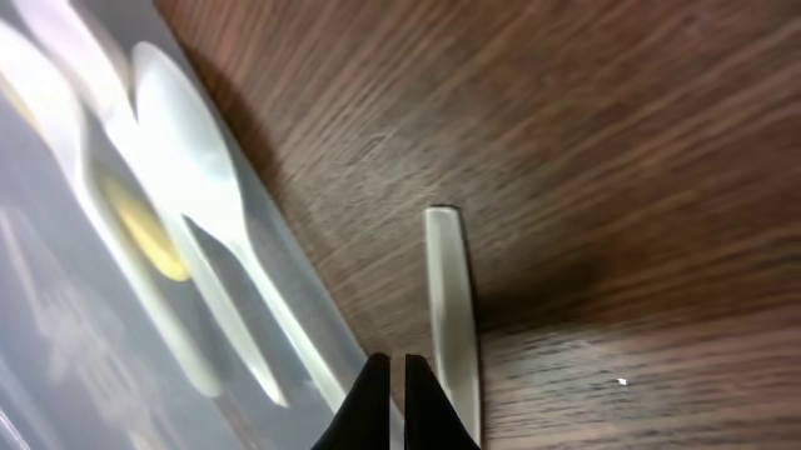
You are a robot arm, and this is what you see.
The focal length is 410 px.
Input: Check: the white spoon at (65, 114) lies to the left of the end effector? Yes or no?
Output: Yes.
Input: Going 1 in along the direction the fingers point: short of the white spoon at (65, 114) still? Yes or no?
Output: Yes.
